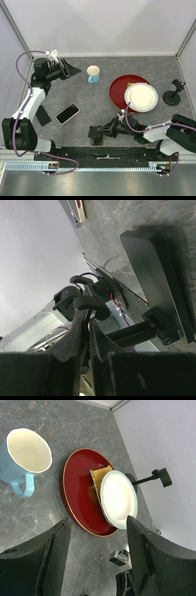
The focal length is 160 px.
Q1. How far to the left or right of where the gripper is pointing is the stand @ (128, 335) in cm? Roughly is fine. Tell me briefly.
A1. Approximately 4 cm right.

Q2. How much distance separates the camera from the stand @ (128, 335) in cm? Roughly is fine. Tell me briefly.
A2. Roughly 17 cm.

